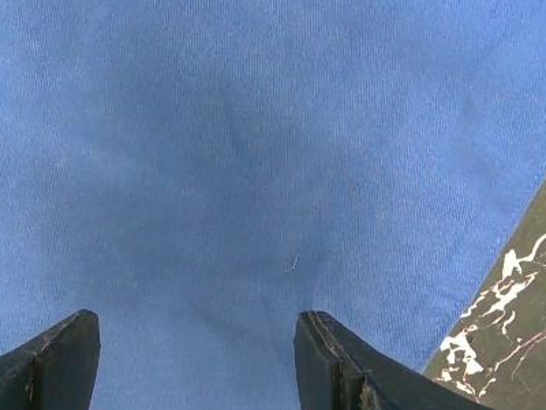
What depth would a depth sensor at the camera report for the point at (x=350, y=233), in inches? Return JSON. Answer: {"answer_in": 7.3}
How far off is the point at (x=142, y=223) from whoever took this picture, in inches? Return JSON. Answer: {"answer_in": 7.0}
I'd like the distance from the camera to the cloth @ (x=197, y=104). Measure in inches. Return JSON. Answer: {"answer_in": 6.7}
